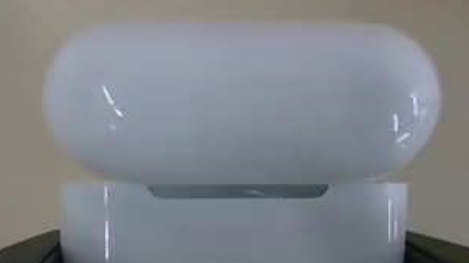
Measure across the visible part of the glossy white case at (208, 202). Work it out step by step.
Physical size ≈ 4.7 cm
Endpoints: (62, 202), (406, 202)
Size in pixels = 406 - 62 = 344 px
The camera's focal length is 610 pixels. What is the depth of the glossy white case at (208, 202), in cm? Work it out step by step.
Distance from the camera = focal length · physical size / size in pixels = 610 · 4.7 / 344 = 8.3 cm
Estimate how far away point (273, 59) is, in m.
0.076
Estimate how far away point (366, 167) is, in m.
0.078
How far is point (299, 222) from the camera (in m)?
0.082
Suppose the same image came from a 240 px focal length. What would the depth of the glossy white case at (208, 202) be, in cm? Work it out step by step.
Distance from the camera = focal length · physical size / size in pixels = 240 · 4.7 / 344 = 3.3 cm
